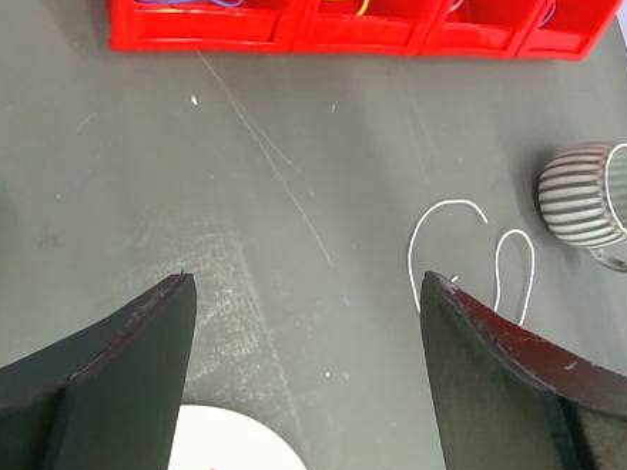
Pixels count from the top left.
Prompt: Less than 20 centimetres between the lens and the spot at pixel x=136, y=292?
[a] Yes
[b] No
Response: [b] No

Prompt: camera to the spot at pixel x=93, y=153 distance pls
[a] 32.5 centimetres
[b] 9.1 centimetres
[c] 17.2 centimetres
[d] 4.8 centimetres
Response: [a] 32.5 centimetres

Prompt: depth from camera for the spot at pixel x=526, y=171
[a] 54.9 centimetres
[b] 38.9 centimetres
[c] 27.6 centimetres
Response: [a] 54.9 centimetres

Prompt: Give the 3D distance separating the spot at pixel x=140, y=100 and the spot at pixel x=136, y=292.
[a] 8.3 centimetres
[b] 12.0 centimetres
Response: [b] 12.0 centimetres

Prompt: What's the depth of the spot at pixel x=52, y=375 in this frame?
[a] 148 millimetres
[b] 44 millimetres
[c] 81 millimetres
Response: [c] 81 millimetres

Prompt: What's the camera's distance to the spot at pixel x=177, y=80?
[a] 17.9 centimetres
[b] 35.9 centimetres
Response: [b] 35.9 centimetres

